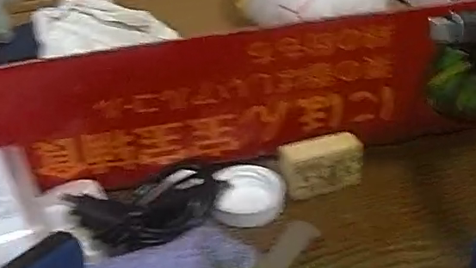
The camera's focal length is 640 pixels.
At full length, the small tan block measures close to 3.5 centimeters.
The red cardboard box at [232, 89] and the small tan block at [314, 166] sit about 4.6 centimeters from each other.
The range from the camera to the small tan block is 26.1 centimeters.
The scene depth at the red cardboard box is 25.7 centimeters.
